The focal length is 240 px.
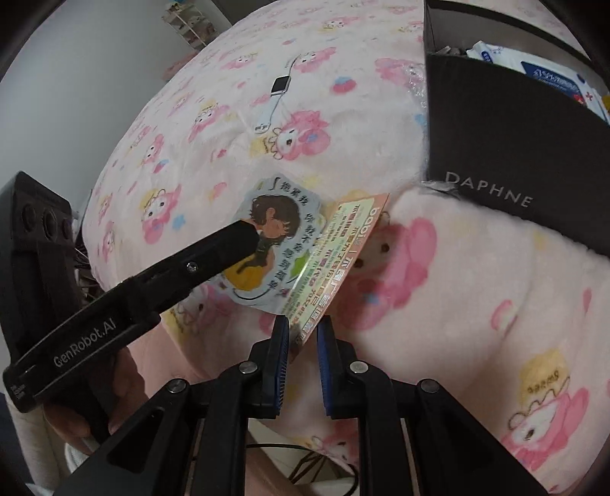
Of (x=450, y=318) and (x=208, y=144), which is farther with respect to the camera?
(x=208, y=144)

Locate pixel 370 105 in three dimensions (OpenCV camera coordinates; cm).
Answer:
(6.9, -15.7, 19.2)

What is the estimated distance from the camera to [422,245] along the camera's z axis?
140mm

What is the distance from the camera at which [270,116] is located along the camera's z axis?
0.815ft

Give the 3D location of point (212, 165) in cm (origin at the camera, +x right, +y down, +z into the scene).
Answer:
(-10.7, -11.7, 25.4)

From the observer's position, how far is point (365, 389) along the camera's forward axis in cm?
6.1

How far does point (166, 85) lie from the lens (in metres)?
0.626

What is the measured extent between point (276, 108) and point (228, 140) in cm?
7.3

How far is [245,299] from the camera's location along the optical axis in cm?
17.2

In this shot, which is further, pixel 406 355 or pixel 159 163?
pixel 159 163

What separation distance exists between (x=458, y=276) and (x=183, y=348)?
0.770 feet

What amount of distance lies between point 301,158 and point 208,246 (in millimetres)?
142

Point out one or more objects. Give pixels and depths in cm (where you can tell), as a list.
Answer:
- black DAPHNE box (507,153)
- cartoon-girl sticker (273,240): 16.8 cm
- orange-and-green printed card (336,263)

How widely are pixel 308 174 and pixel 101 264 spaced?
437mm

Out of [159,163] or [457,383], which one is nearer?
[457,383]

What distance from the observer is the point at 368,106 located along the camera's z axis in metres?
0.192

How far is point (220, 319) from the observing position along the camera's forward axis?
7.30 inches

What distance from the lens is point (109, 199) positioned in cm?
39.4
